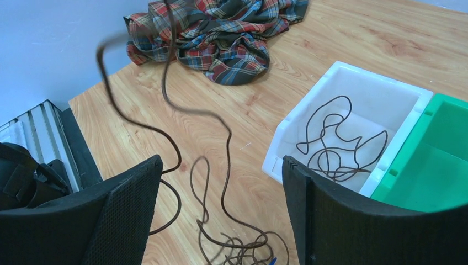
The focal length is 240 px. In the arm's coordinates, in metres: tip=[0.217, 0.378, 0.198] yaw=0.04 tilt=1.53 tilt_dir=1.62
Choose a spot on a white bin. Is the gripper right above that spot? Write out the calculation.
White bin: at (389, 101)
Where the gripper would land: (255, 238)
Gap right in the picture: about 0.190 m
Gap up in the picture: about 0.144 m
Picture right, in the arm's axes = (cos(yaw), sin(yaw)) = (cos(0.04), sin(0.04)) = (0.999, 0.040)
Picture up, in the arm's axes = (-sin(yaw), cos(yaw)) = (-0.040, 0.999)
Move = gap right * picture right + gap up * picture up = 0.190 * (0.999, 0.040) + 0.144 * (-0.040, 0.999) = (0.184, 0.151) m
Target = tip + move = (0.217, 0.378) + (0.184, 0.151) = (0.401, 0.529) m
Distance to move = sqrt(0.184^2 + 0.151^2) = 0.238 m
Lined up (within 0.02 m)? 0.238 >= 0.02, so no
